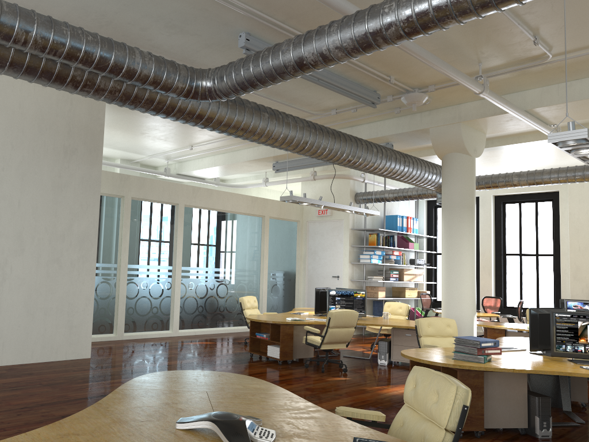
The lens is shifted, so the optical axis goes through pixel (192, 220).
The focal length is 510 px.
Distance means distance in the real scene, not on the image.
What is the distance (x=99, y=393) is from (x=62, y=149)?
404cm

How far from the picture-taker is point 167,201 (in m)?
11.6

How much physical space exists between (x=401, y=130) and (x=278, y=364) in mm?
4662

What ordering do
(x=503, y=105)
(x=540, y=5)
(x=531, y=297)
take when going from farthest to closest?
(x=531, y=297) > (x=503, y=105) > (x=540, y=5)

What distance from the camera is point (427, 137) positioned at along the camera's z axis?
369 inches

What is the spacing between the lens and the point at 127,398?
3.30 metres

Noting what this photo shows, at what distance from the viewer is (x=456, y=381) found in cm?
302

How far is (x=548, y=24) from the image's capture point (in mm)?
5636

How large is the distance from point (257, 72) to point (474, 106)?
5159 mm

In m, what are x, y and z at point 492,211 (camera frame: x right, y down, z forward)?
(8.40, -0.27, 14.29)

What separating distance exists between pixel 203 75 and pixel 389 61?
2.98 meters

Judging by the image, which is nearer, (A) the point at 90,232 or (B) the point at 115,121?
(A) the point at 90,232

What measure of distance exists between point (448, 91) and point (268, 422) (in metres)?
6.78

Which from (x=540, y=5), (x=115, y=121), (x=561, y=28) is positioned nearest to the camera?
(x=540, y=5)

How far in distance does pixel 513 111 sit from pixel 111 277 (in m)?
7.66

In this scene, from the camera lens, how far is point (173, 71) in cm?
514

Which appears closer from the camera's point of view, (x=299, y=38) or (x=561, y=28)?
(x=299, y=38)

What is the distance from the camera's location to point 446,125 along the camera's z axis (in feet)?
28.0

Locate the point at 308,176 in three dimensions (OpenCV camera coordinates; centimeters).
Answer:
(311, -118, 1366)

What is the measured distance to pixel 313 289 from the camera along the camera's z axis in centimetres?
1423

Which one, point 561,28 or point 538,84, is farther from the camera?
point 538,84

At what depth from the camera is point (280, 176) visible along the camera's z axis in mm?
14748

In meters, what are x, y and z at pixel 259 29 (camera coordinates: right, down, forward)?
(0.79, -2.27, 6.05)
